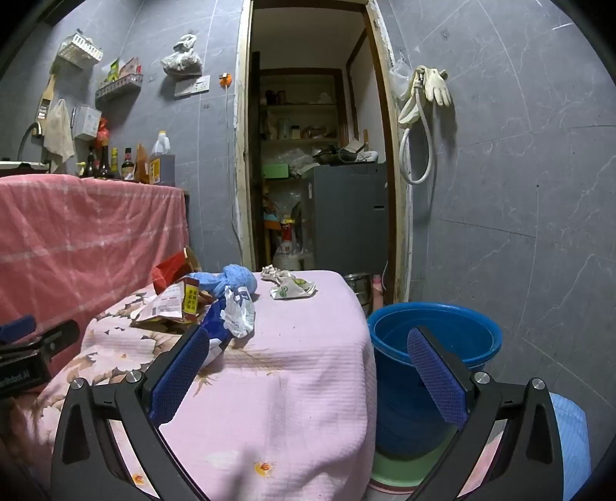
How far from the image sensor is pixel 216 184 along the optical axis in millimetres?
892

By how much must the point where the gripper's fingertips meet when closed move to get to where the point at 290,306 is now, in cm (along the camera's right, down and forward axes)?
(-2.4, 3.9, 23.0)

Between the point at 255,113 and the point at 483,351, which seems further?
the point at 255,113

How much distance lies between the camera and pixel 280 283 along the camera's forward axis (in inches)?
17.87

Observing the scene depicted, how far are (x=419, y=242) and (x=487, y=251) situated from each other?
0.404m

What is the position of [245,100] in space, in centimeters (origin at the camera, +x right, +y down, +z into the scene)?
(-26.3, -68.2, 84.5)

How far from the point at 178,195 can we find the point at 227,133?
0.337 meters

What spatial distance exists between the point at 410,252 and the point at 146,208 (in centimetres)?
105.7

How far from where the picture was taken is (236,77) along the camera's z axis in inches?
31.23

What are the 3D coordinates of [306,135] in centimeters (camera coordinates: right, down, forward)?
(0.6, -118.3, 208.2)

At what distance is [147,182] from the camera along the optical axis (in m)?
0.733

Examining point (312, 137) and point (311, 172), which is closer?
point (311, 172)

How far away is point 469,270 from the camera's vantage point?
0.733 meters

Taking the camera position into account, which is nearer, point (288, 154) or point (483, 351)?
point (483, 351)

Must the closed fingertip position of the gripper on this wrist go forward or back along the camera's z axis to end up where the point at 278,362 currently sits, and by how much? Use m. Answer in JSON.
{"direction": "forward", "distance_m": 0.103}

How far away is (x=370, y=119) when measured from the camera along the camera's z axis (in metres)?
1.569

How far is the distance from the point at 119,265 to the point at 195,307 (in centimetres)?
30.5

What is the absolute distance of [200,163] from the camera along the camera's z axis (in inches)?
33.94

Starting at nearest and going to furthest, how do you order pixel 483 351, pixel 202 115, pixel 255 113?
1. pixel 483 351
2. pixel 202 115
3. pixel 255 113

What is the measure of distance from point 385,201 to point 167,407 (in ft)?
4.844

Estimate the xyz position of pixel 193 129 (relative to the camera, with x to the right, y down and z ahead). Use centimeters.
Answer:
(-48.1, -54.6, 82.2)

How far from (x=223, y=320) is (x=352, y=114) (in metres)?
2.228

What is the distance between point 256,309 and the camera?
1.159ft

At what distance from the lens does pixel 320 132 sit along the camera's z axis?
6.857ft

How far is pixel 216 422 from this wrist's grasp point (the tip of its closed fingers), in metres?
0.130

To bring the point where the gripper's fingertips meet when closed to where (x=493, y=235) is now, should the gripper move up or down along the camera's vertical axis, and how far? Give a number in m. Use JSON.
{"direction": "up", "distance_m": 0.108}

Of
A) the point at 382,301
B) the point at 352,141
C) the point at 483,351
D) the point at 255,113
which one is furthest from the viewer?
the point at 352,141
